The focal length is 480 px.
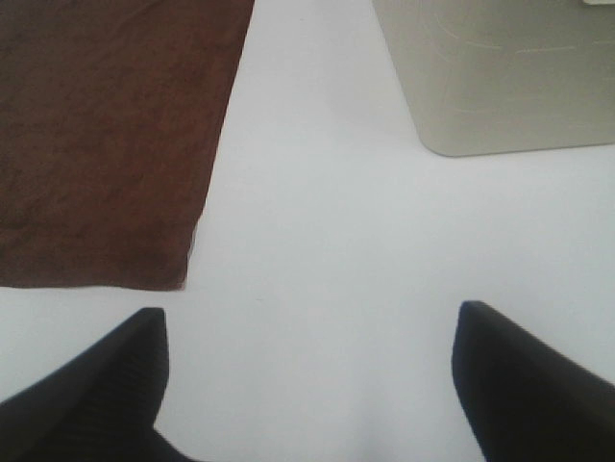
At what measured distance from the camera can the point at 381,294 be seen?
1.229 ft

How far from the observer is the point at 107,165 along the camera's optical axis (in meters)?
0.452

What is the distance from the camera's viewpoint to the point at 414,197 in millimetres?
430

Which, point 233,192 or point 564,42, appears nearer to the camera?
point 564,42

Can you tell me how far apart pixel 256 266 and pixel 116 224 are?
12.8cm

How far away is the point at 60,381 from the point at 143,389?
0.023 m

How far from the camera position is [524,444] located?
0.088 m

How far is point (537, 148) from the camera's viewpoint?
45.1 cm

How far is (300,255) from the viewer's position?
395 millimetres

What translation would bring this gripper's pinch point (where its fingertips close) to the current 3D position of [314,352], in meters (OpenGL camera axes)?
(0.005, -0.069, -0.228)

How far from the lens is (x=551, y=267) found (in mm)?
389

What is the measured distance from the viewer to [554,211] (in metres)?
0.420

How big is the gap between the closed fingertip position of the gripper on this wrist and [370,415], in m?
0.231

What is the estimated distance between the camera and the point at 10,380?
1.109 feet

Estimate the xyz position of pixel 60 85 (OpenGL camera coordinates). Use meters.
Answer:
(-0.262, 0.137, -0.515)

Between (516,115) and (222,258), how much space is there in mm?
273

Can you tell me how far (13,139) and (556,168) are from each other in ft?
1.692

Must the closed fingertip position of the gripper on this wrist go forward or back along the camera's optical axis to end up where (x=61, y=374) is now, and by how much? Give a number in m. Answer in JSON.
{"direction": "back", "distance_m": 0.034}

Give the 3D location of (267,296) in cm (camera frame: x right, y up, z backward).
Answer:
(-3.1, -6.4, -37.4)

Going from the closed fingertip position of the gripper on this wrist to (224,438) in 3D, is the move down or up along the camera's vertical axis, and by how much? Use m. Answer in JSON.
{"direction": "down", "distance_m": 0.114}

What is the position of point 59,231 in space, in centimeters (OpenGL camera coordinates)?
(-21.0, -1.4, -40.9)

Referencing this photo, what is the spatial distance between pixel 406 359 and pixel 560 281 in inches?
5.59

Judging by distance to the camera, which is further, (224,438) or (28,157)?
(28,157)

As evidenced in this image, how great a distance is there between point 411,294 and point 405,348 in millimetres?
45

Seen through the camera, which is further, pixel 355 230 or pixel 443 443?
pixel 355 230

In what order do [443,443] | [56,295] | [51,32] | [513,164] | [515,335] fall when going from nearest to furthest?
[515,335] → [443,443] → [56,295] → [513,164] → [51,32]

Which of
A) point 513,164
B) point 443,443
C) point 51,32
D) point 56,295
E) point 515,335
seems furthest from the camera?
point 51,32
